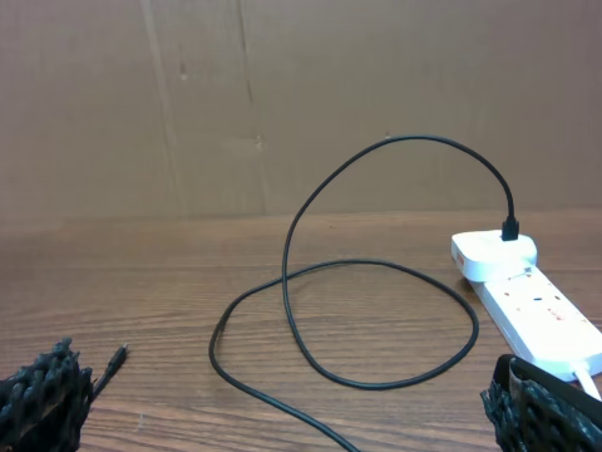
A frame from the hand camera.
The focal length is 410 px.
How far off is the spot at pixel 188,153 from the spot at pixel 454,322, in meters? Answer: 0.461 meters
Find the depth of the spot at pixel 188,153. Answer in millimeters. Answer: It's 642 millimeters away.
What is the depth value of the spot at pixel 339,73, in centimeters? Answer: The depth is 55.8 centimeters.
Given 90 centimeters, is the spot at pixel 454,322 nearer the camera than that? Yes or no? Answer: Yes
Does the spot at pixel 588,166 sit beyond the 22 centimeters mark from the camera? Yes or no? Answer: Yes
